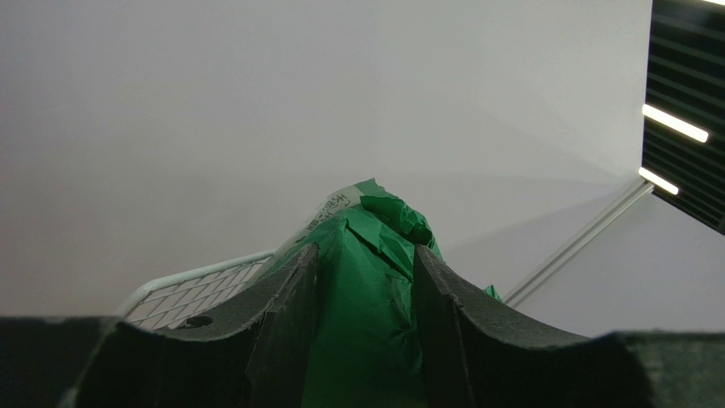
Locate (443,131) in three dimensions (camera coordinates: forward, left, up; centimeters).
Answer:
(41.8, -8.6, 8.6)

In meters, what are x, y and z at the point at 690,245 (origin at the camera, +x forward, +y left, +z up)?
(0.761, -0.676, -0.080)

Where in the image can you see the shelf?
[200,285]

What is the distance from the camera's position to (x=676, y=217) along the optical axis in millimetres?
790

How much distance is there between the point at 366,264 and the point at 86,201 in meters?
0.238

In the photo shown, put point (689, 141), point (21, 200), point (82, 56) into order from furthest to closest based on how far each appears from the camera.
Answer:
point (689, 141) > point (21, 200) > point (82, 56)

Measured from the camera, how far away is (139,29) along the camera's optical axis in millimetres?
221

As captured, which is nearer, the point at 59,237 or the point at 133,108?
the point at 133,108

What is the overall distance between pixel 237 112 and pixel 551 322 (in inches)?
32.67

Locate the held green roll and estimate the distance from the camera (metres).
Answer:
[366, 306], 0.138 metres

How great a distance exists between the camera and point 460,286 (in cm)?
10.0

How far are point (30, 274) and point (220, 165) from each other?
0.162 m

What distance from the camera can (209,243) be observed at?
1.129ft

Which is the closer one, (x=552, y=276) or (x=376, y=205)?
(x=376, y=205)

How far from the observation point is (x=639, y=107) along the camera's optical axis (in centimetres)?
62.4

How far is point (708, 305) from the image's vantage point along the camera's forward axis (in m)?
0.717

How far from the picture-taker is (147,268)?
326 millimetres

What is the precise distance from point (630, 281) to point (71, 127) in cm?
96.6

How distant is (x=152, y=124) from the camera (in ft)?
0.842
